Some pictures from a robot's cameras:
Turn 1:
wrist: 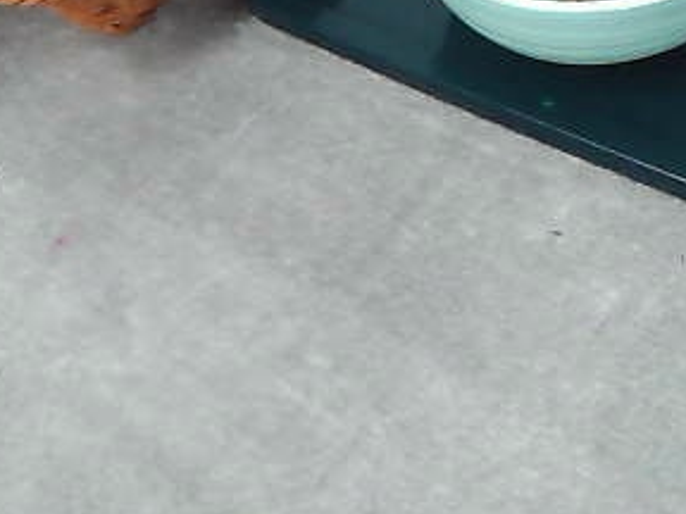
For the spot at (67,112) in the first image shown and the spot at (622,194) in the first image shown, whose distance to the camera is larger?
That would be the spot at (67,112) in the first image shown.

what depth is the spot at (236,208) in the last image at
It's 13.6 in away.

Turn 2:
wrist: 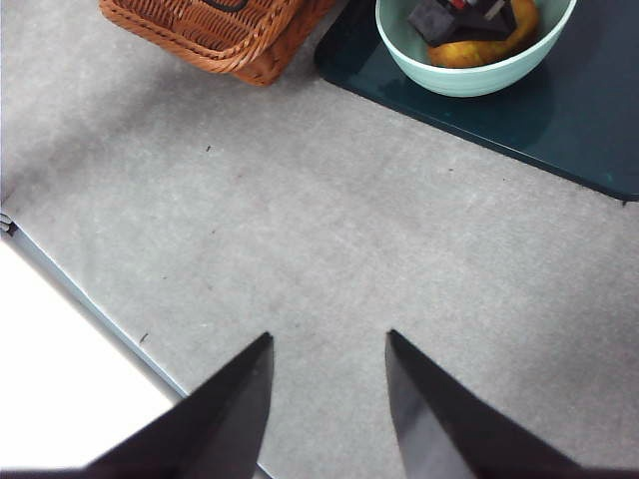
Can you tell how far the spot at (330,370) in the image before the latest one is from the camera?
Approximately 12.3 in.

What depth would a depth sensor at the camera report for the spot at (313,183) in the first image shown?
Looks like 13.5 in.

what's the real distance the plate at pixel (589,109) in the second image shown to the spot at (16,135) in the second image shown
I'd say 19.9 in.

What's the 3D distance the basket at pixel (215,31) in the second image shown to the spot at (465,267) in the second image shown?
Roughly 12.1 in.

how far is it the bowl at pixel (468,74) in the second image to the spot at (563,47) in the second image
4.0 in or so.

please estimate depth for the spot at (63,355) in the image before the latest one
About 13.2 in from the camera.

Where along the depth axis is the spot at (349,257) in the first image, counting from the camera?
I'd say 12.9 in.

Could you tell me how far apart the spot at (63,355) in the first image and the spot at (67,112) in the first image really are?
~3.7 in

